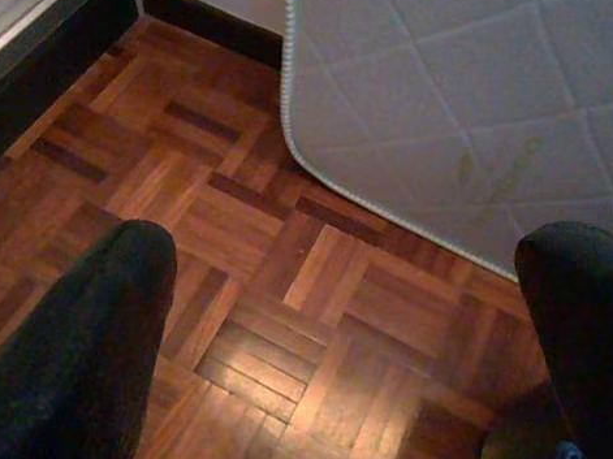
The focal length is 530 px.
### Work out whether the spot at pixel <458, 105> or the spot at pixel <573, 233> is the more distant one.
the spot at pixel <458, 105>

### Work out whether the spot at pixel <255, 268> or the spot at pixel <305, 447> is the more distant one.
the spot at pixel <255, 268>

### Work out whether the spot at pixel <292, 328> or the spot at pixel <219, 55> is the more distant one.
the spot at pixel <219, 55>

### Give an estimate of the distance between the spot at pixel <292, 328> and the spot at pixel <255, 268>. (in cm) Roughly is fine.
9 cm

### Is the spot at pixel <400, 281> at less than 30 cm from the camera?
nope

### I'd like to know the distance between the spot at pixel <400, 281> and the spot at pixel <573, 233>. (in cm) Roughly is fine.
58 cm

